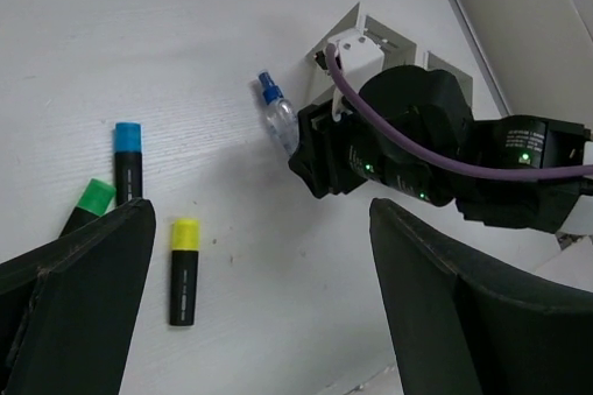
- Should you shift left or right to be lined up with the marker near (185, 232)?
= left
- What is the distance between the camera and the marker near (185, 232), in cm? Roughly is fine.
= 46
